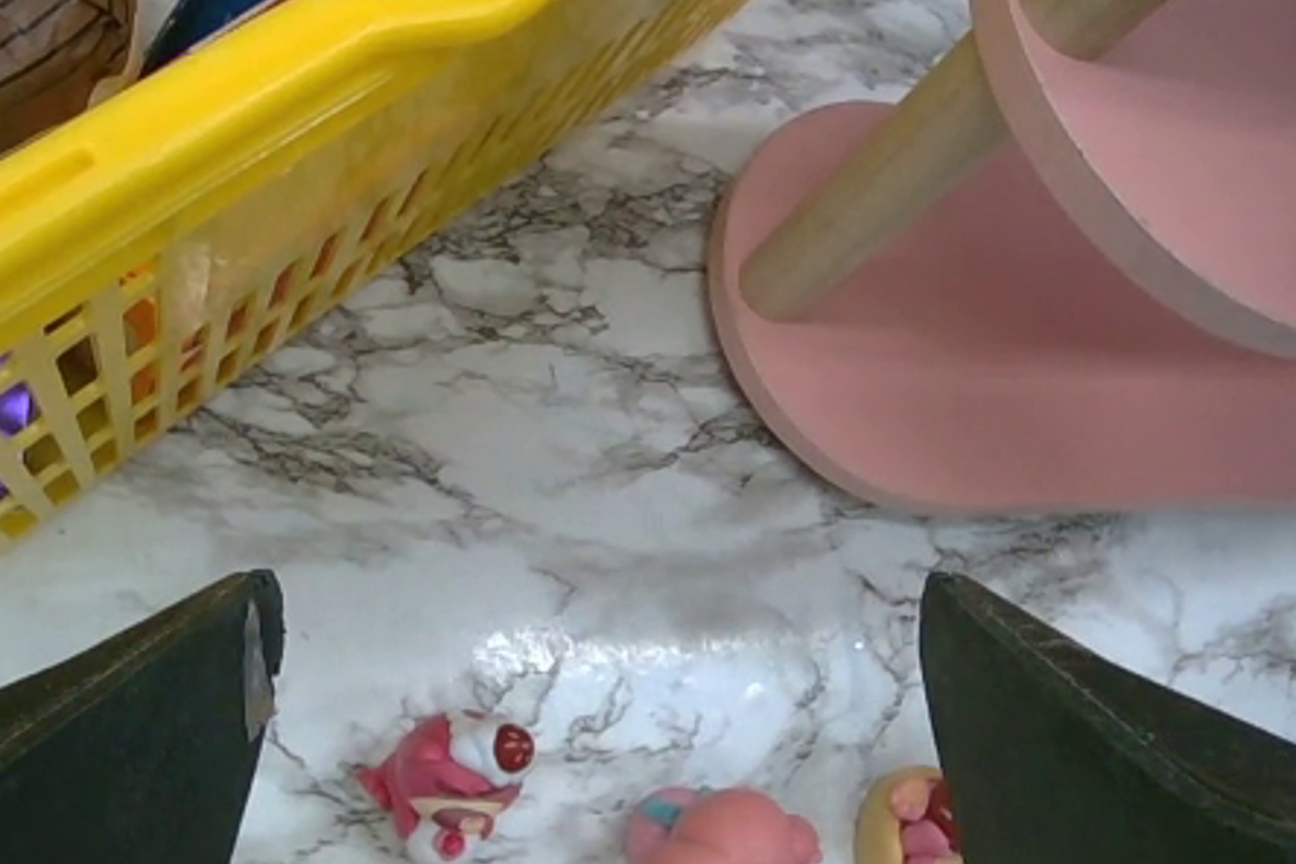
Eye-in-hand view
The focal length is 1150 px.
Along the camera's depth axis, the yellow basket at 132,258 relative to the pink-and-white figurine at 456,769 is closer.
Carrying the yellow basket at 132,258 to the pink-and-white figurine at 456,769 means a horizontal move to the right in the frame.
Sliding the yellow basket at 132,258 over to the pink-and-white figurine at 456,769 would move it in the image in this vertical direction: down.
